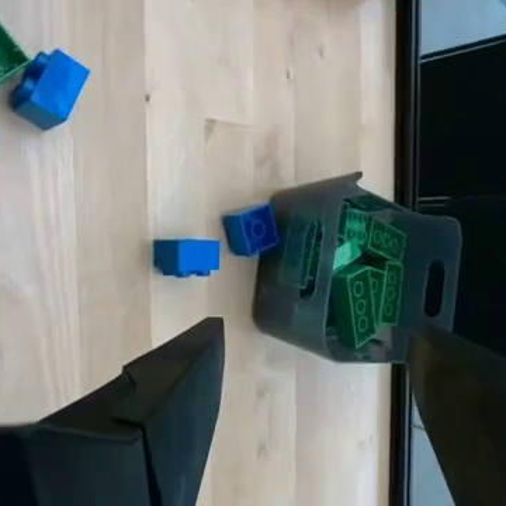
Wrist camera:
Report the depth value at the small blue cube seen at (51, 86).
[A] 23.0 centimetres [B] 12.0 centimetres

A

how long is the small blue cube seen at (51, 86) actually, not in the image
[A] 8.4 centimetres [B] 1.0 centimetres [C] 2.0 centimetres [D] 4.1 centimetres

D

